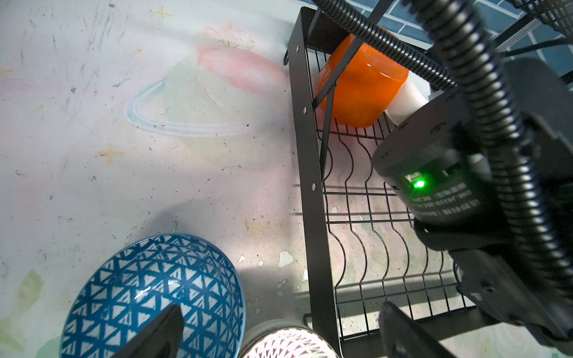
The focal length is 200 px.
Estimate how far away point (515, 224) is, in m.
0.068
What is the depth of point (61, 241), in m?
0.192
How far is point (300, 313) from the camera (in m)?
0.240
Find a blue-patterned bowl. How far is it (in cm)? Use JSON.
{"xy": [155, 288], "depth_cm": 18.4}
